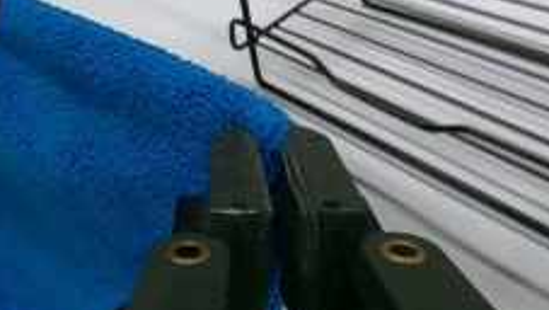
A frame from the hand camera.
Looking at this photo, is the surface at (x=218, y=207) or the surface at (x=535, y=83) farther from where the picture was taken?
the surface at (x=535, y=83)
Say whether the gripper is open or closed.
The gripper is closed, with its jaws pinched on an item.
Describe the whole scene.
A dark gripper is pinching the edge of a fluffy blue cloth, which spreads out across the left side of the view. A black wire rack is at the upper right, and the surface behind everything is pale.
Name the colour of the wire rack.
The wire rack is black.
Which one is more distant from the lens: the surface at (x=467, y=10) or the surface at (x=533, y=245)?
the surface at (x=467, y=10)
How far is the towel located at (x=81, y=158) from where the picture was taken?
~6.1 in
